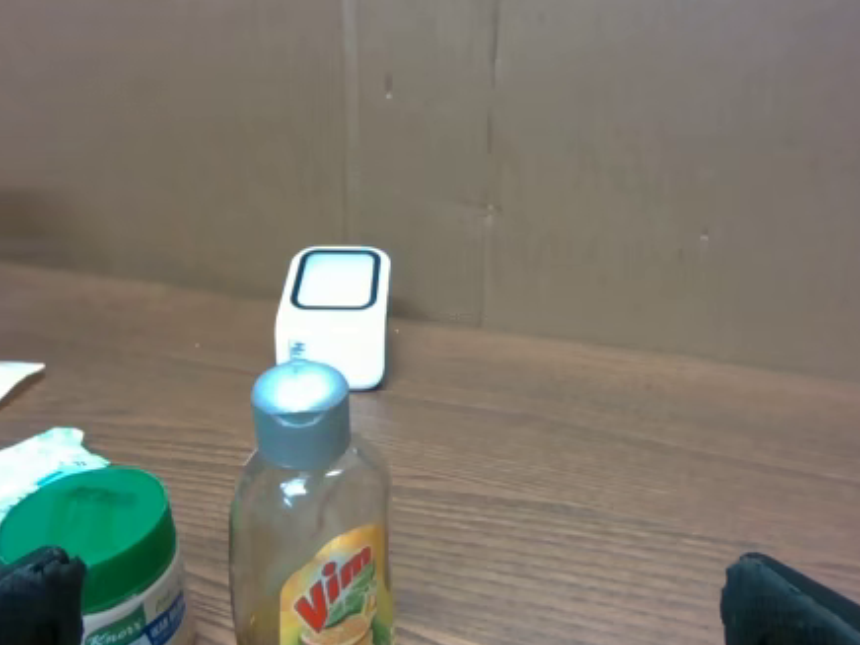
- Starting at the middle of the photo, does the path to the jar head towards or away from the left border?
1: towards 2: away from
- 1
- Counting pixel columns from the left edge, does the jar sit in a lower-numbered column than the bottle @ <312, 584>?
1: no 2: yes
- 2
